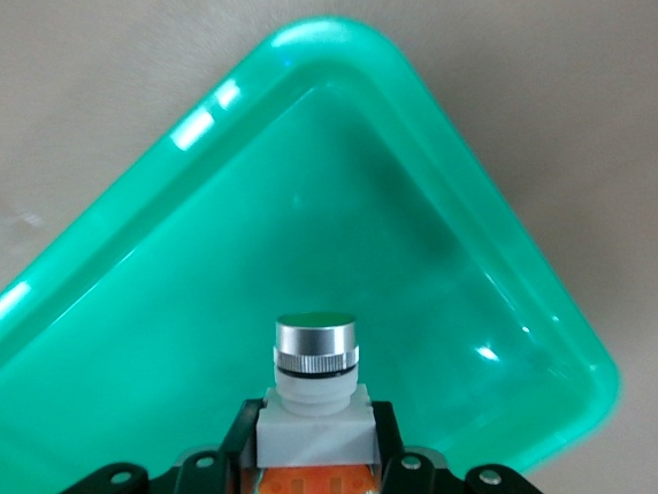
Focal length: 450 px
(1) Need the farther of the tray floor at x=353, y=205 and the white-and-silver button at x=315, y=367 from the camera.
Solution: tray floor
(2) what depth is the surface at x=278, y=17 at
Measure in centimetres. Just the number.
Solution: 18.8
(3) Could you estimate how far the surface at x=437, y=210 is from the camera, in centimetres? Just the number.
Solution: 22.2
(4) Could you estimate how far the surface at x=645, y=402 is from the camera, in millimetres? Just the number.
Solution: 279
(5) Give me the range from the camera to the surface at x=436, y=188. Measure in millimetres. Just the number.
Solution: 210
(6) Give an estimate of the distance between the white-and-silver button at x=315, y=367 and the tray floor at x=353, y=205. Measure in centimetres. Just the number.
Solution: 10.0
